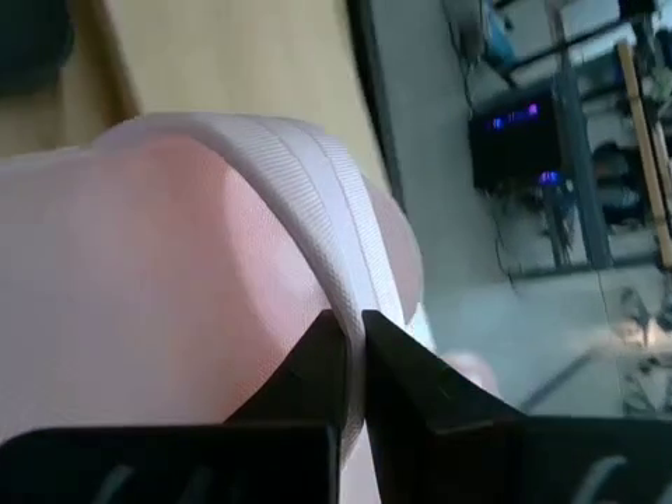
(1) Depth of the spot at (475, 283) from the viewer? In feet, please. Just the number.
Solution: 9.1
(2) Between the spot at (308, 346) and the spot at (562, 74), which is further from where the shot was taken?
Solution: spot at (562, 74)
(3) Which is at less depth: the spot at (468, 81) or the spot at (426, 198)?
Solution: spot at (426, 198)
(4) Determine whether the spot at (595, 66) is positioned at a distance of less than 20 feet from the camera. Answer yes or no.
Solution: Yes.
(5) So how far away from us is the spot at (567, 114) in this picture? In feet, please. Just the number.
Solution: 9.2
